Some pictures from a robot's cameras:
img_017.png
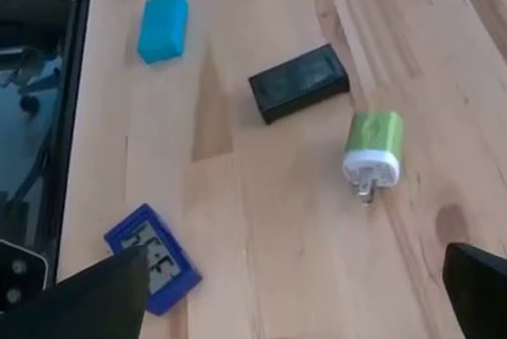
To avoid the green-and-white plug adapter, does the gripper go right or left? left
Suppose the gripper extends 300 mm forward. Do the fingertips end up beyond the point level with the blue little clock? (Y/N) Y
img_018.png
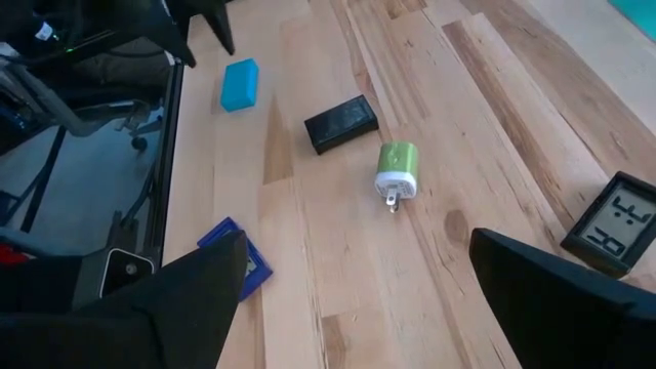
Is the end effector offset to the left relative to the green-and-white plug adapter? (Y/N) Y
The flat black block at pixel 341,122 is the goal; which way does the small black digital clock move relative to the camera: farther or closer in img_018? farther
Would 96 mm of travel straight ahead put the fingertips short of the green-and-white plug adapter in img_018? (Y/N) Y
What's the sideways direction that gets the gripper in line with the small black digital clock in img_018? right
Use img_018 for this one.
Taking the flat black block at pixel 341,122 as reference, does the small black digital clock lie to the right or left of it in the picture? right
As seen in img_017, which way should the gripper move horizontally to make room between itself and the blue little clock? right
